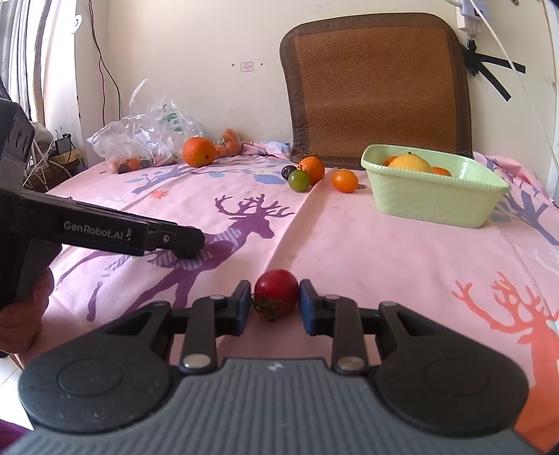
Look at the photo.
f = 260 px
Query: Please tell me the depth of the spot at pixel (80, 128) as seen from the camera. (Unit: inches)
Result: approximately 26.3in
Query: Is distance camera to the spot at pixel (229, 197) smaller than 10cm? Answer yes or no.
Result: no
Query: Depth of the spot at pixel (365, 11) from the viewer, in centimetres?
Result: approximately 37.8cm
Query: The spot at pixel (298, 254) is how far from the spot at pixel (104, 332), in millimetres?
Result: approximately 163mm
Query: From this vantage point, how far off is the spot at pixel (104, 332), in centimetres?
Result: approximately 6.0cm
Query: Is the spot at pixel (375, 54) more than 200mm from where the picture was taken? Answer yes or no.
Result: yes
